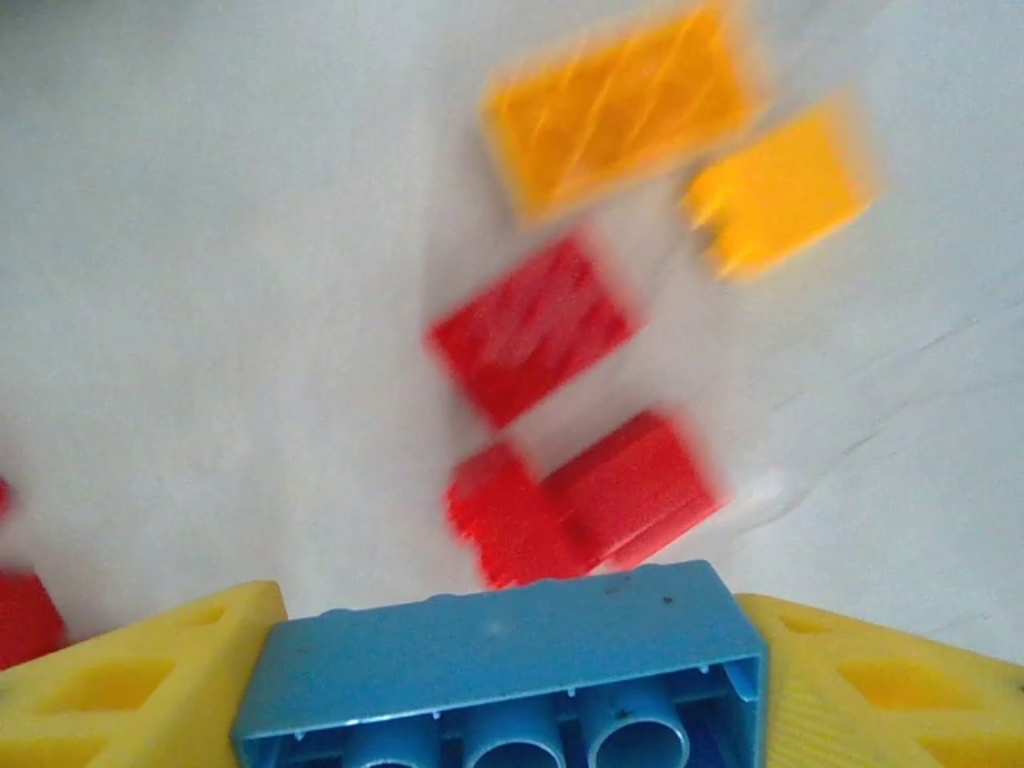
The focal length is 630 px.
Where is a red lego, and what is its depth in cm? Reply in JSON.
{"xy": [549, 319], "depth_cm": 15.7}
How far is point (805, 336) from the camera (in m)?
0.19
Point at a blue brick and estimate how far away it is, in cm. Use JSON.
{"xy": [637, 668], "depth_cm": 7.1}
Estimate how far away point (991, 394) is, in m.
0.20
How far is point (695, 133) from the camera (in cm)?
15.3
